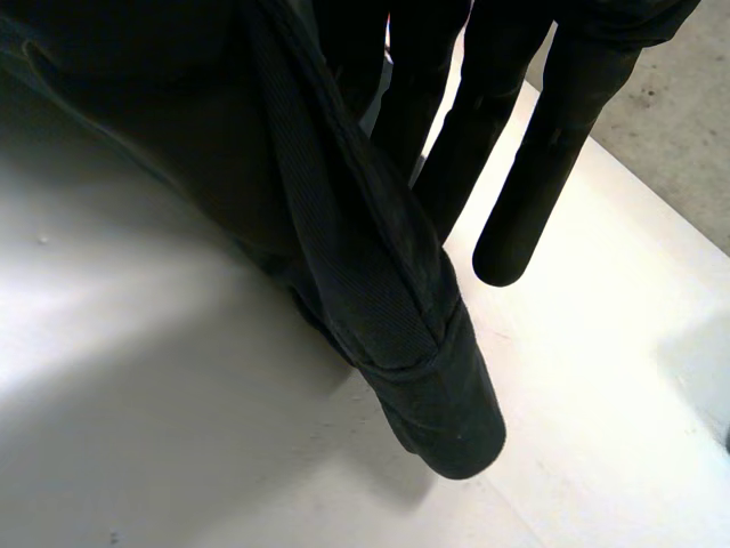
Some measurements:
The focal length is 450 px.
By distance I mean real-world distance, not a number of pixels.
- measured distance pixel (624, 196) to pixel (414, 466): 0.417 m
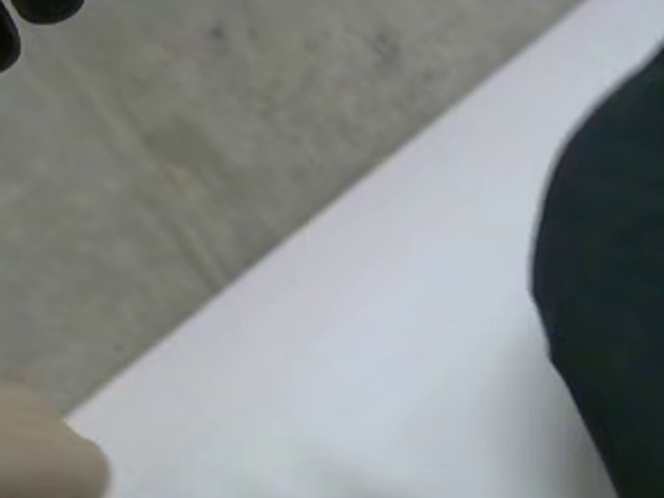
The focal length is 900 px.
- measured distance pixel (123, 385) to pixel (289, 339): 0.157 m
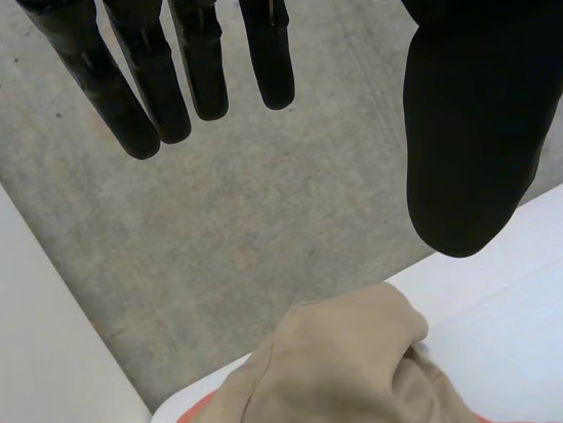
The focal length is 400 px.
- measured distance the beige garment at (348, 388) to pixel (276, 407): 0.055 m
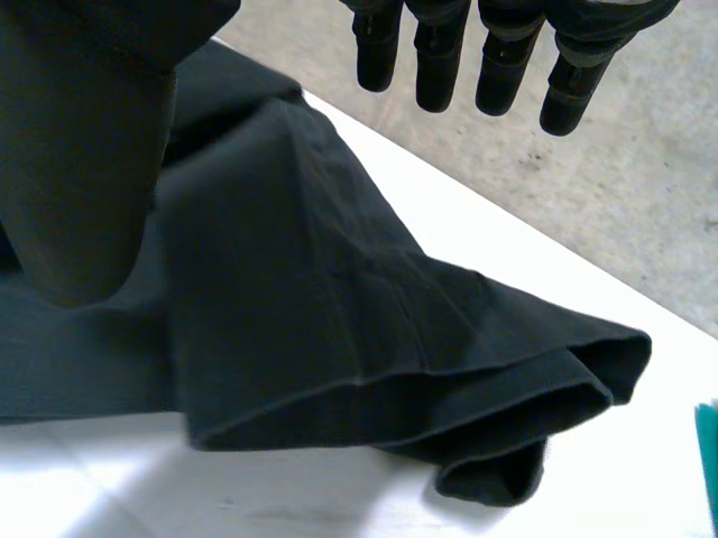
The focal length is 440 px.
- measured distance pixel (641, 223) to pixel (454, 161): 0.238 m
